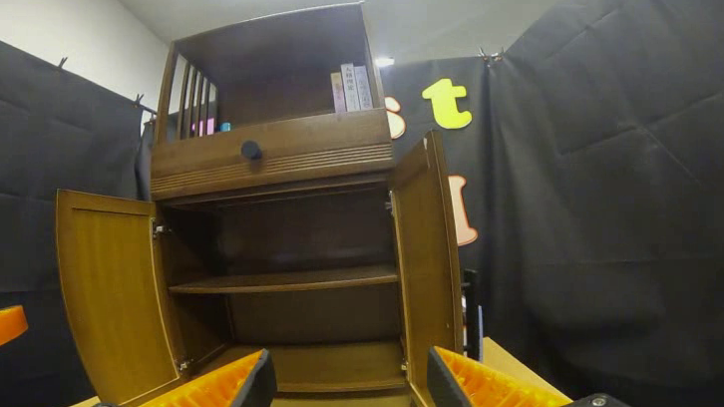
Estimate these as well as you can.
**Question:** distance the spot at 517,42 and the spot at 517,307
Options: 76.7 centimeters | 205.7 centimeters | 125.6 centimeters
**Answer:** 125.6 centimeters

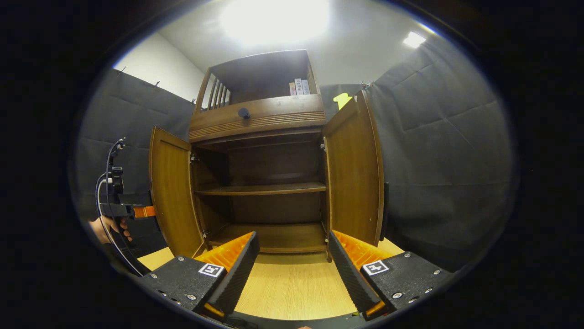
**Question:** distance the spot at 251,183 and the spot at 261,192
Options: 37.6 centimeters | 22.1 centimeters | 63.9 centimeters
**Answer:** 37.6 centimeters

